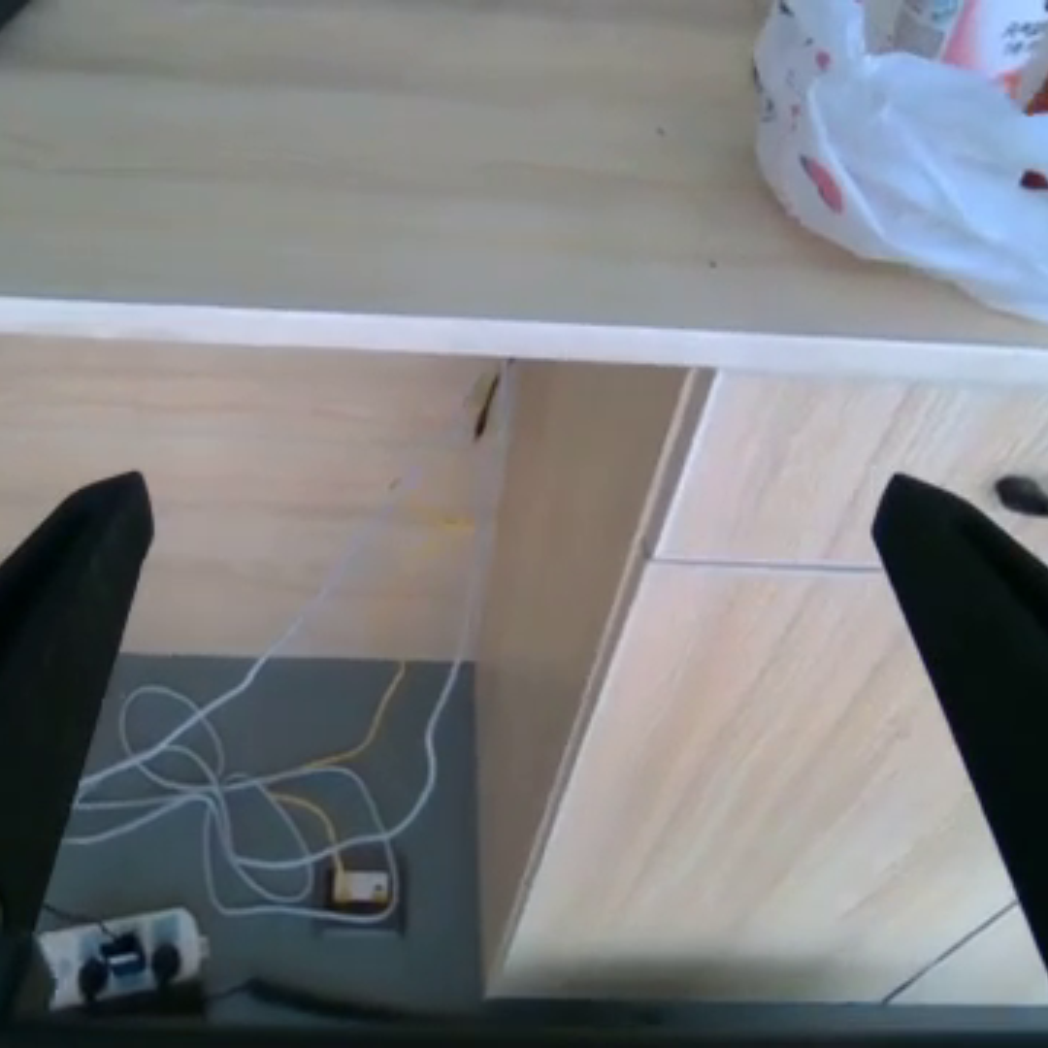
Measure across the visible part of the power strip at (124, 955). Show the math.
Actual span ≈ 8.8 cm
Edge pixels: (117, 917), (131, 994)
Span in the image = √((131 - 117)² + (994 - 917)²) = 78 px
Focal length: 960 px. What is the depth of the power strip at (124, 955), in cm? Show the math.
Depth = focal length · actual span / span in the image = 960 · 8.8 / 78 = 108.3 cm
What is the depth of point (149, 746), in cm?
127.8
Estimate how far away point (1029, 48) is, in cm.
39.3
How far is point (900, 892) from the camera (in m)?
0.866
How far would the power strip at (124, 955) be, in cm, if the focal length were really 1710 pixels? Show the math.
Depth = focal length · actual span / span in the image = 1710 · 8.8 / 78 = 192.9 cm
